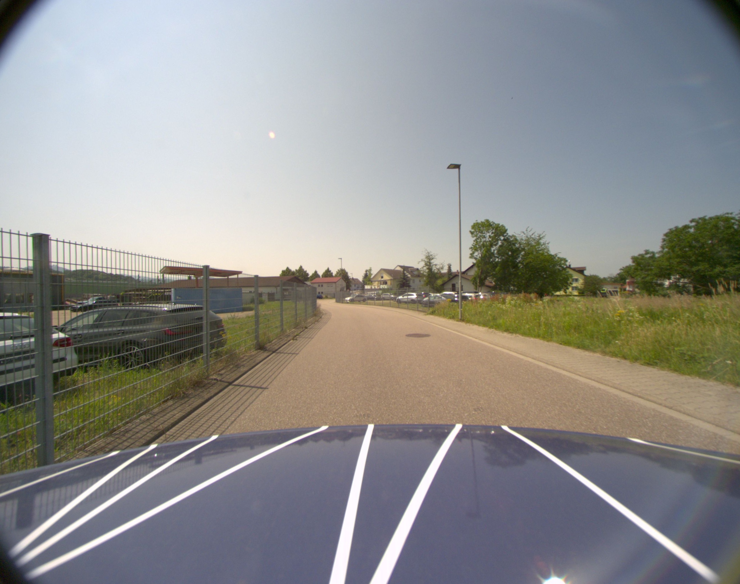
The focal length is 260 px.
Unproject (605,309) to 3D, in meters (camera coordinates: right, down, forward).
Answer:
(6.48, 0.40, 7.18)

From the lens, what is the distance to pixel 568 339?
22.6 ft

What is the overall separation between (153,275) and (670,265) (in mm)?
52736

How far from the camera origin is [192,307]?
25.6 metres

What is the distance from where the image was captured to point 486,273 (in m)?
54.3

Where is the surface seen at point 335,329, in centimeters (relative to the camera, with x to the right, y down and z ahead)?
(-170, 163, 1218)

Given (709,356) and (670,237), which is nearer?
(709,356)

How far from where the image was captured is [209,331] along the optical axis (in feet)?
16.2

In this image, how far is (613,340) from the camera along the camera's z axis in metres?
5.85

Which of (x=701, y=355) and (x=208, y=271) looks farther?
(x=208, y=271)

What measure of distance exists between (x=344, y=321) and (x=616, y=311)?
12.1 m

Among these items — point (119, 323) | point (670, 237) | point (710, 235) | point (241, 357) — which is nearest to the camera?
point (119, 323)

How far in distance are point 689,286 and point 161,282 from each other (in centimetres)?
6670

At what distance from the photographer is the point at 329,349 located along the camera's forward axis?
7840 millimetres

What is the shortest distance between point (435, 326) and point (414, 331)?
1728mm

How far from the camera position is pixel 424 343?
819 cm

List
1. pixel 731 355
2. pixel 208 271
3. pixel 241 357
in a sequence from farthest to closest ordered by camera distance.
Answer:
1. pixel 208 271
2. pixel 241 357
3. pixel 731 355

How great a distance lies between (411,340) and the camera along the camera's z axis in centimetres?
893

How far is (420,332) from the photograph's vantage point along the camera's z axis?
10.6 metres

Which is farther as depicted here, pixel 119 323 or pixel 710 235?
pixel 710 235

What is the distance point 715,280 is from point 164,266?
62.7 m

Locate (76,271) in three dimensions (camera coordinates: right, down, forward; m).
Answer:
(-2.98, -0.24, 2.62)

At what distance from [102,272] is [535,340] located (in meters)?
9.18
